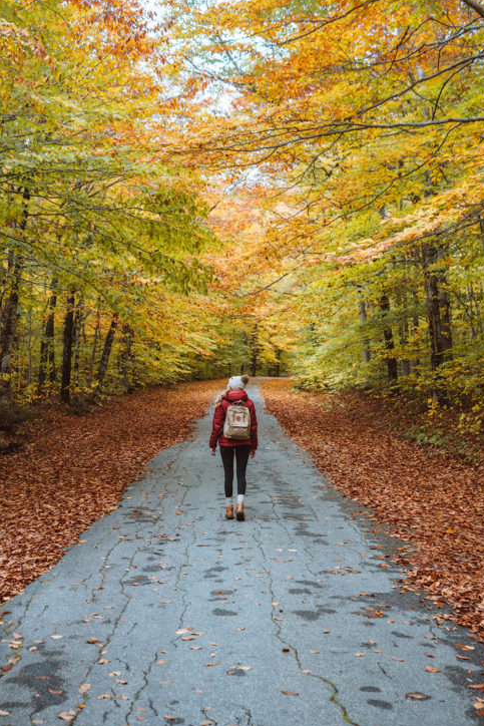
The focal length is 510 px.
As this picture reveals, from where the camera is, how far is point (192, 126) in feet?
24.6

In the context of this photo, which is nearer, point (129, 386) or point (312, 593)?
point (312, 593)

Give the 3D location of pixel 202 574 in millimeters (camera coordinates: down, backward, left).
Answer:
(2124, -5452, 406)

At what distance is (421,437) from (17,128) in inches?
424

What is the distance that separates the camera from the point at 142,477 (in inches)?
394

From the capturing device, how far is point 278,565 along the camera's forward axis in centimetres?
570

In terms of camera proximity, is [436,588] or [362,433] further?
[362,433]

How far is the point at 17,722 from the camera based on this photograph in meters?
3.21

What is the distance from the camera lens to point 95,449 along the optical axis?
12.5 meters

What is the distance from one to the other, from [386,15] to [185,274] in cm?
485

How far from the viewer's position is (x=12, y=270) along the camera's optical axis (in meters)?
10.3

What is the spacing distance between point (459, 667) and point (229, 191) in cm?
662

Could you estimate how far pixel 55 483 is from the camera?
9.38 metres

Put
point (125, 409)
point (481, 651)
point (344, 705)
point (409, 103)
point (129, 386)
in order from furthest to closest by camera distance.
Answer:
point (129, 386), point (125, 409), point (409, 103), point (481, 651), point (344, 705)

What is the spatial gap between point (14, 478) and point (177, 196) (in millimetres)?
5960

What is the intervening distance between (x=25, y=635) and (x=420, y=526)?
5.11 m

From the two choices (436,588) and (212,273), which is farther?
(212,273)

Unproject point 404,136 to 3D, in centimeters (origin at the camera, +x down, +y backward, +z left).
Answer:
(-482, -1039, -345)

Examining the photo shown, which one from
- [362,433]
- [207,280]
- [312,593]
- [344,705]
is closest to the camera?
[344,705]

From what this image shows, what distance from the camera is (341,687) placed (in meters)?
3.62

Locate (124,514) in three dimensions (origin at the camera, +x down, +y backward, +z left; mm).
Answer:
(2155, -7581, 1702)

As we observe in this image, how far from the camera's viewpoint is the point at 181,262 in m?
8.54

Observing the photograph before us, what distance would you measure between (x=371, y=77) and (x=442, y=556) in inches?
274
